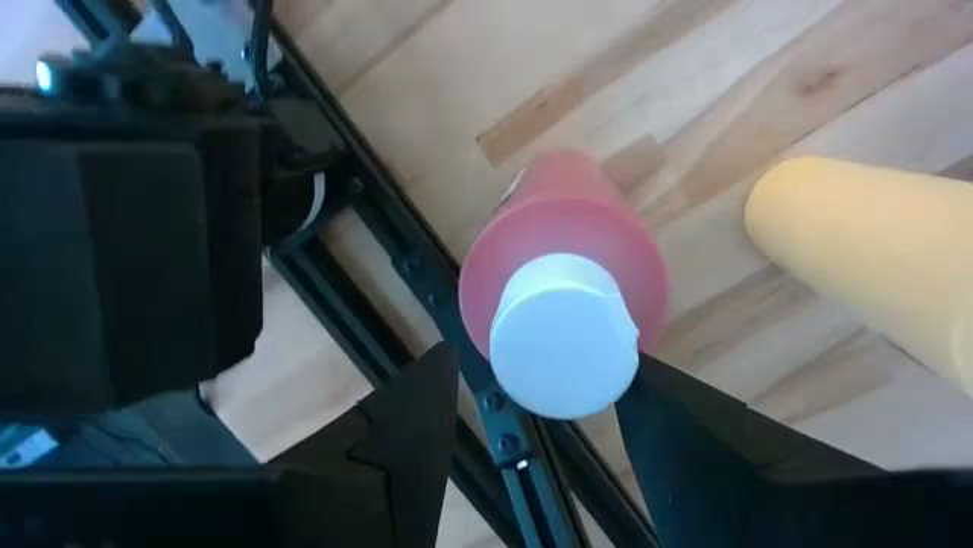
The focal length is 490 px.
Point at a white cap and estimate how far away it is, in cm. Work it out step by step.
Position in the image: (563, 332)
Opposite edges: (490, 335), (637, 335)
Size in pixels = 637 - 490 = 147 px
Real size: about 2.7 cm
Distance from the camera = focal length * real size / size in pixels = 490 * 2.7 / 147 = 9.0 cm
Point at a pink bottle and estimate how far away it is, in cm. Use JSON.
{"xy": [575, 233], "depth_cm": 11.4}
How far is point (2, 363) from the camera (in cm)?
8.8
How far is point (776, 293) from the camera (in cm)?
24.4
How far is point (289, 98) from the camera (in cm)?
21.3
